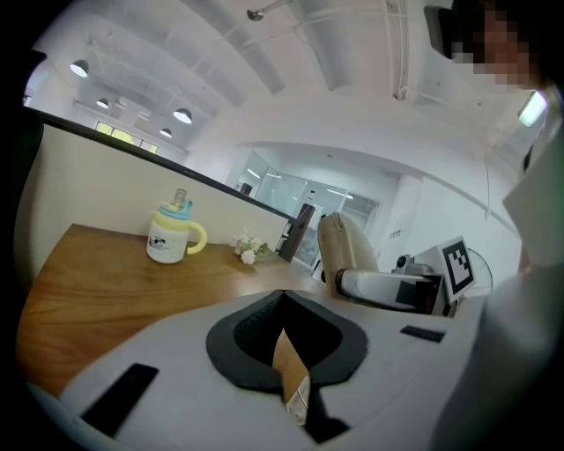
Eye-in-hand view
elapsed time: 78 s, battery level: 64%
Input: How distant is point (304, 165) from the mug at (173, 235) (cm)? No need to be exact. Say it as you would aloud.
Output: three hundred ninety-four centimetres
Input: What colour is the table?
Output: The table is brown.
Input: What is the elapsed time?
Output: The elapsed time is 78 s.
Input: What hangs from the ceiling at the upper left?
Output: Dome-shaped lamps
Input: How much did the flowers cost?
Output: I can't tell the price of the flowers from the photo.
